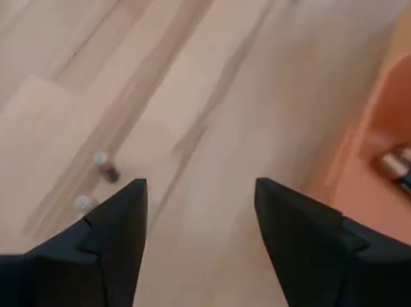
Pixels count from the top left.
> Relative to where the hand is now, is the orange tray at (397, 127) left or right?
Pretty sure it's right.
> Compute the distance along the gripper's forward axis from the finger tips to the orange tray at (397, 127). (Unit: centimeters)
Roughly 9.5 centimeters.
